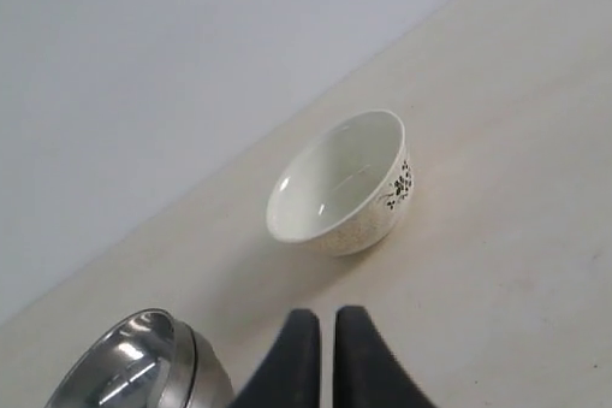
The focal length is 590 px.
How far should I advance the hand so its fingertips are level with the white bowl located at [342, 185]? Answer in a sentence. Counting only the direction the gripper points, the white bowl located at [342, 185] is ahead of the jaw tips by 14.1 in.
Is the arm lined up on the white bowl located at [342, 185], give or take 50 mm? No.
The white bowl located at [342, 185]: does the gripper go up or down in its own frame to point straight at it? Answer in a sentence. To aim directly at the white bowl located at [342, 185], the end effector must shift, in its own frame, down.
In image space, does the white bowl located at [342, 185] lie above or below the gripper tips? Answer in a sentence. In the shot, the white bowl located at [342, 185] is above the gripper tips.
